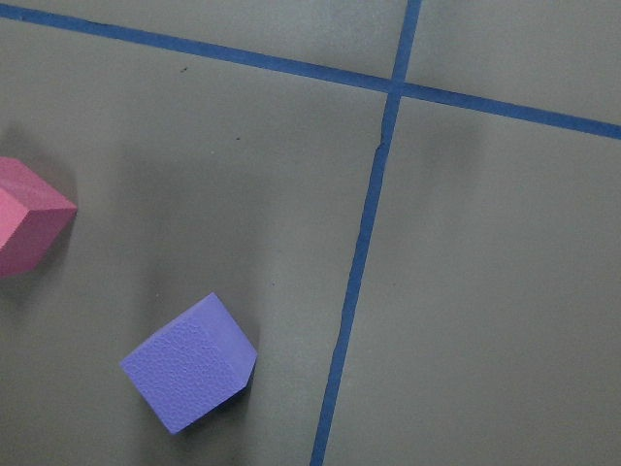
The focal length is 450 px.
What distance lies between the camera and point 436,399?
355 mm

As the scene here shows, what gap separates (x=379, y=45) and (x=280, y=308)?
0.699ft

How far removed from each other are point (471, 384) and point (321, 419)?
0.121 metres

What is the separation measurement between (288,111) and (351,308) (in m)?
0.159

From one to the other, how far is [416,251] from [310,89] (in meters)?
0.148

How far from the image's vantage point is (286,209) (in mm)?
345

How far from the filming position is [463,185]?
0.342 meters

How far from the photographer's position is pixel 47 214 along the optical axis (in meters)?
0.315

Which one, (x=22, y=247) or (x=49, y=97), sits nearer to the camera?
(x=22, y=247)

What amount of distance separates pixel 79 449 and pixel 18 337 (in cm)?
10.3

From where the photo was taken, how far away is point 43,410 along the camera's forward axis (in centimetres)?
35.9

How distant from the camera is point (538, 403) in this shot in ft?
1.162

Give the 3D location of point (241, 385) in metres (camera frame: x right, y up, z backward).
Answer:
(-0.045, -0.099, -0.288)

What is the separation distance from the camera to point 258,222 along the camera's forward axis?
0.346 meters

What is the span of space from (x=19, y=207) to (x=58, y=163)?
6.3cm

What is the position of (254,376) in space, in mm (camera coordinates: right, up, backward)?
(-45, -114, -355)

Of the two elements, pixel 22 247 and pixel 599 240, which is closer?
pixel 22 247

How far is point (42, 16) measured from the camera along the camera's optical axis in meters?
0.336

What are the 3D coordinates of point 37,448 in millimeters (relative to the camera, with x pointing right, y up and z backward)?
(-222, -175, -361)

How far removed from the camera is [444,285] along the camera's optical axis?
348mm
